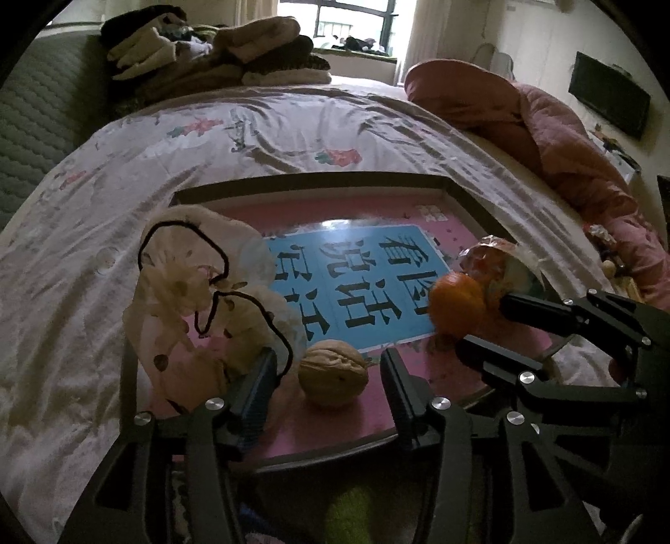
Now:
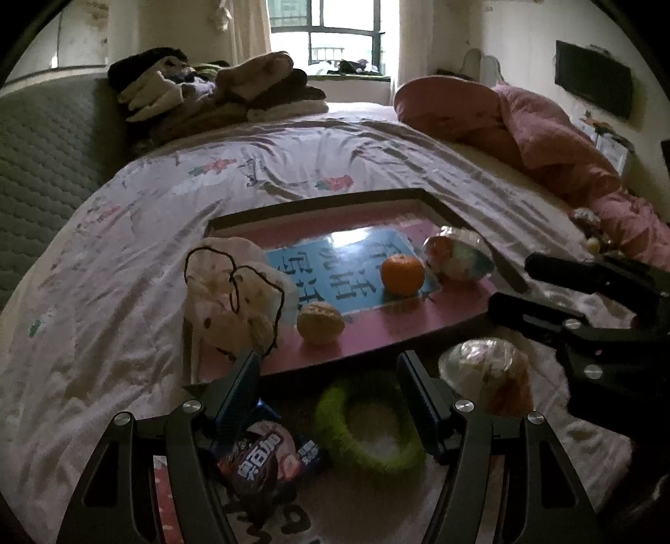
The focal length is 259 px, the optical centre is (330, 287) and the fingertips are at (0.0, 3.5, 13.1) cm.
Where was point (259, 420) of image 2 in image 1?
[246, 532]
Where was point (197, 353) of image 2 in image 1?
[144, 401]
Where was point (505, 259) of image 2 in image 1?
[548, 282]
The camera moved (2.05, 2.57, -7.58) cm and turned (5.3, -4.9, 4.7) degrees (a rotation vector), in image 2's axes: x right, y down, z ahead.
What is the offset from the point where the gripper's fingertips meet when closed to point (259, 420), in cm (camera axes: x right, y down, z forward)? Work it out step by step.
Match in image 1: (246, 532)
Lens distortion: too large to triangulate
Depth by eye ≈ 13.1 cm
Right of the camera ≈ -4.1 cm
Down from the camera ≈ 7.7 cm
From the fingertips = (right, down, depth) - fingertips = (-4.1, 7.7, 13.1) - (0.0, 3.5, 13.1) = (-4.1, 4.2, 0.0) cm
Between the fingers? no
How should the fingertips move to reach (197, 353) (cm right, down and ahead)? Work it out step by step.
Match in image 1: (144, 401)
Lens distortion: too large to triangulate
Depth by eye ≈ 17.4 cm
Right of the camera ≈ -10.2 cm
Down from the camera ≈ 5.1 cm
From the fingertips = (right, down, depth) - fingertips = (-10.2, 5.1, 17.4) - (0.0, 3.5, 13.1) = (-10.2, 1.6, 4.3) cm
Between the fingers? no
